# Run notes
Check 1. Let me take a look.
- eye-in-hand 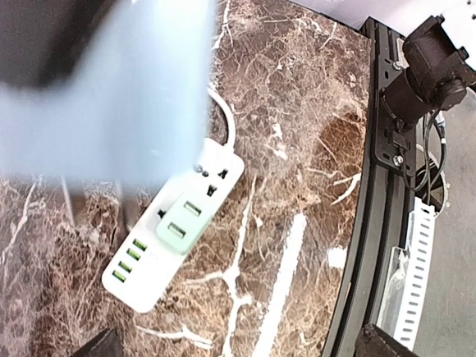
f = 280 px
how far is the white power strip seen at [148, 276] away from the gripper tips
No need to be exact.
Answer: 5 in.
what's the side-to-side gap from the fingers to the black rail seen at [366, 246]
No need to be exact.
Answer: 5 in to the right.
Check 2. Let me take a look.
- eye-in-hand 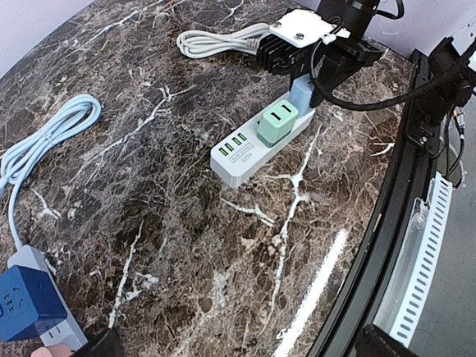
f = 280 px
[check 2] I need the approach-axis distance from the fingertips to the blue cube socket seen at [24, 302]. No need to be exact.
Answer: 3 in.
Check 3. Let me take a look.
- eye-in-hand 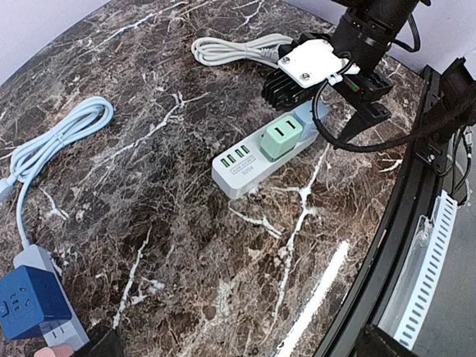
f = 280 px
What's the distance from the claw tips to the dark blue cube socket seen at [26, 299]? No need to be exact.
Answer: 9 in.
